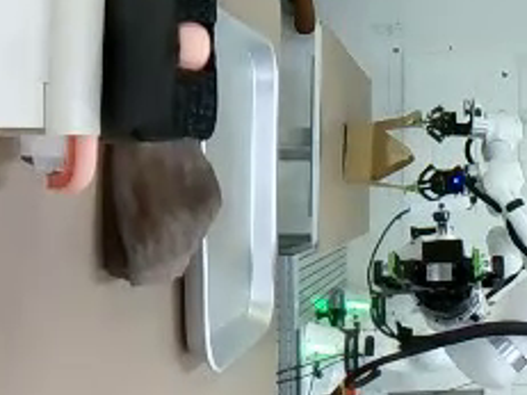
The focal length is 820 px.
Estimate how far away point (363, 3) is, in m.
4.098
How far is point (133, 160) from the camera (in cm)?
61.8
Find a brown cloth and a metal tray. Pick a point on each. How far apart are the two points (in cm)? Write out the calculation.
Brown cloth: at (160, 204), depth ≈ 63.0 cm
Metal tray: at (231, 272), depth ≈ 93.7 cm
Difference across the image ≈ 7.4 cm
Depth difference = 93.7 - 63.0 = 30.7 cm
Distance = √(difference across the image² + depth difference²) = √(7.4² + 30.7²) = 31.6 cm
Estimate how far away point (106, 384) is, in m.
0.601
